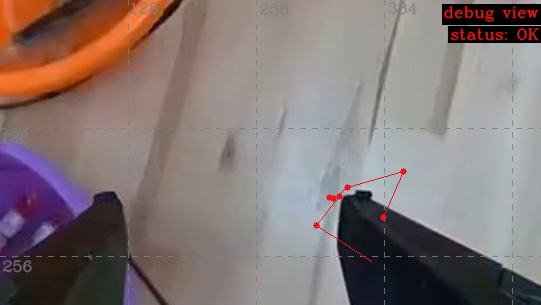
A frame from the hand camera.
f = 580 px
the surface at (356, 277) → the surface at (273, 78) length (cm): 27.3
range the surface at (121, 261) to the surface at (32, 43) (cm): 24.2
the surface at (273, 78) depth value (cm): 36.7
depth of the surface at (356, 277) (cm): 10.2
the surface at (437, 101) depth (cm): 37.8
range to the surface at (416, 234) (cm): 9.1
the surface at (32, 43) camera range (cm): 29.8
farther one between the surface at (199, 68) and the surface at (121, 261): surface at (199, 68)
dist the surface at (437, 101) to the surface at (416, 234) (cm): 30.2
